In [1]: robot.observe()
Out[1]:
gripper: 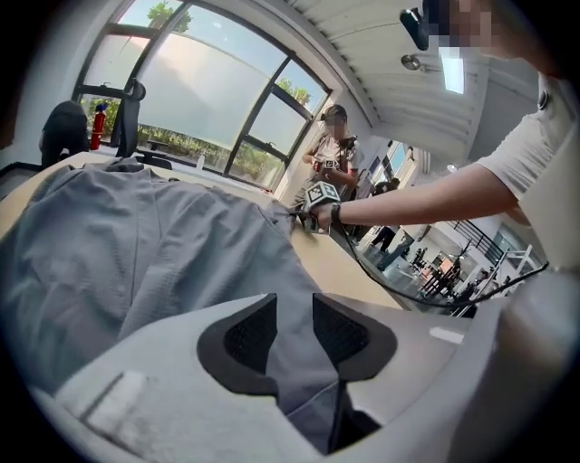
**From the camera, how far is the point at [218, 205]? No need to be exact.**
29 centimetres

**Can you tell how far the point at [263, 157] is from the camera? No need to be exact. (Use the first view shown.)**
204 centimetres

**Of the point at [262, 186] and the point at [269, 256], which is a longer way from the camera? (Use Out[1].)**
The point at [262, 186]

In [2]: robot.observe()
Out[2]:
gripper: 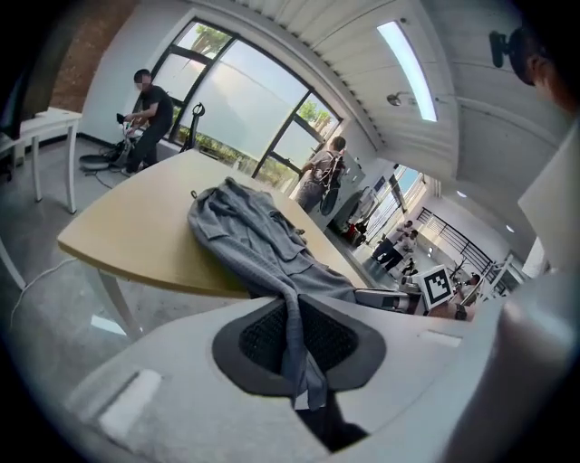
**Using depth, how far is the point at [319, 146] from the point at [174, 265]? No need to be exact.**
314 centimetres

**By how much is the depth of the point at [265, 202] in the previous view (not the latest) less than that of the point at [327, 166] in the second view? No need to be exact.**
122 centimetres

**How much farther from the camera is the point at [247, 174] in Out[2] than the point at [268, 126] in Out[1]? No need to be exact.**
79 centimetres

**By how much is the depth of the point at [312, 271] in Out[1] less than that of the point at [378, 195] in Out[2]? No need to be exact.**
353 centimetres

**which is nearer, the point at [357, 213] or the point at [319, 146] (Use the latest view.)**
The point at [319, 146]

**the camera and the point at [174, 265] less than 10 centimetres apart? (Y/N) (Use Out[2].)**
N

